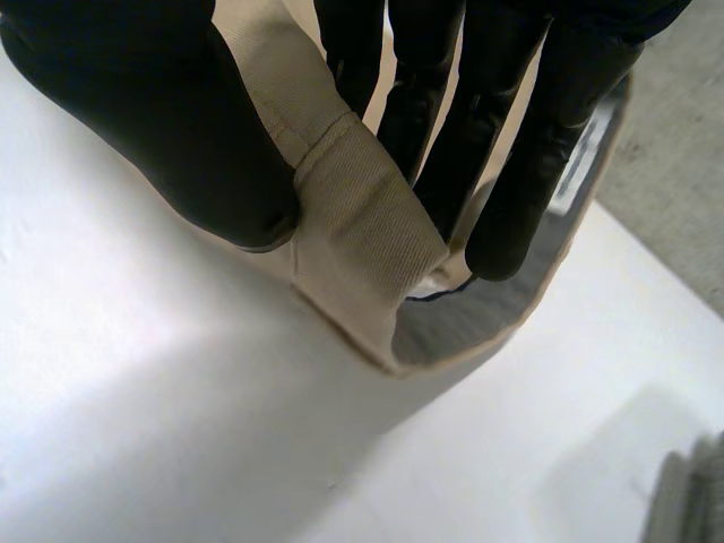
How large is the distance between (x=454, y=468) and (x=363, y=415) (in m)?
0.05

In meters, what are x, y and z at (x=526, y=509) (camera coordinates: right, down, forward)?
(0.083, 0.118, 0.216)

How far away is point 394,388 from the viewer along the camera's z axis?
0.23 metres

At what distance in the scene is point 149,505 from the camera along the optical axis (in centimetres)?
14.8

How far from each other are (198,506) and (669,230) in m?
0.60

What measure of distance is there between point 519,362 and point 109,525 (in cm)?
23.4

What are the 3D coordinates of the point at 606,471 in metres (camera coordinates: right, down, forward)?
(0.146, 0.119, 0.258)

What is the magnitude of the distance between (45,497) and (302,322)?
4.73 inches

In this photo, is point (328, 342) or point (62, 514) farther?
point (328, 342)

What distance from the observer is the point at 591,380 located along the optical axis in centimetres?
30.8

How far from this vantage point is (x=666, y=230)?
548mm

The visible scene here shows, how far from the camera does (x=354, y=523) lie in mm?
174

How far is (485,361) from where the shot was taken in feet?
0.89

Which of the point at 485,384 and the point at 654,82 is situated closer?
the point at 485,384

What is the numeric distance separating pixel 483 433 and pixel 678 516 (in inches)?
5.11

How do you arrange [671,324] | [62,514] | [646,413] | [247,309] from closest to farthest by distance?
1. [62,514]
2. [247,309]
3. [646,413]
4. [671,324]

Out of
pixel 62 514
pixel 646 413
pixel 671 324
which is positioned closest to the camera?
pixel 62 514

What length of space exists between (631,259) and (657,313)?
0.09 m

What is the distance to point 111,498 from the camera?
0.14 m

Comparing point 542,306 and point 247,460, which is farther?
point 542,306

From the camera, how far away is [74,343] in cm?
17.0

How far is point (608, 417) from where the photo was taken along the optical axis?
291 millimetres

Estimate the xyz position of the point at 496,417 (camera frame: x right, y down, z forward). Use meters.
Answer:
(0.076, 0.083, 0.245)
